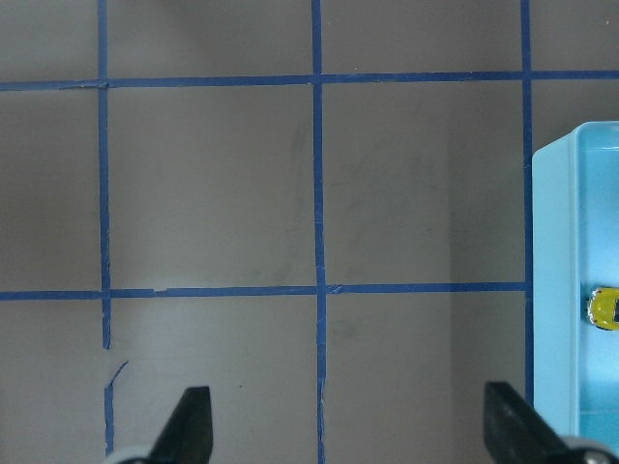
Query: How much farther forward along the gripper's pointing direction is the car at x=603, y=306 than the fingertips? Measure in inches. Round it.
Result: 13 in
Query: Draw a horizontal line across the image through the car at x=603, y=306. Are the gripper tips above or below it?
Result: below
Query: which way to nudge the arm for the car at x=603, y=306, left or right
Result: right
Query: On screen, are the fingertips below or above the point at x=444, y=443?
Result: above
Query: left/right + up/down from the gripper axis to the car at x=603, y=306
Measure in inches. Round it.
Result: 12 in to the right; 2 in down
